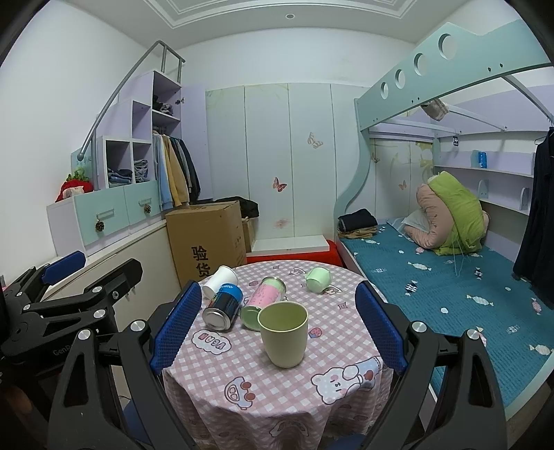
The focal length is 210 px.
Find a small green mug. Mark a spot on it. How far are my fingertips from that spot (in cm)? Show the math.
Where the fingertips would meet: at (278, 283), depth ≈ 12.9 cm
Small green mug: at (318, 278), depth ≈ 52.7 cm
Forward = object depth − fingertip depth = 52.7 − 12.9 = 39.8 cm
Right of the fingertips ≈ 10.5 cm
Down from the fingertips ≈ 10.1 cm
Distance = √(forward² + right² + down²) = √(39.8² + 10.5² + 10.1²) = 42.4 cm
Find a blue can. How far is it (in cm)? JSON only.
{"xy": [223, 306], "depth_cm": 41.8}
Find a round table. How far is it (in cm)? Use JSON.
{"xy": [277, 387], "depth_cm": 27.0}
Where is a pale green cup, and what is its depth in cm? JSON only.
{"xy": [283, 333], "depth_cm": 27.6}
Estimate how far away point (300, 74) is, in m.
1.640
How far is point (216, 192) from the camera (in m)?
1.928
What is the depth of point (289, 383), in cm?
27.8
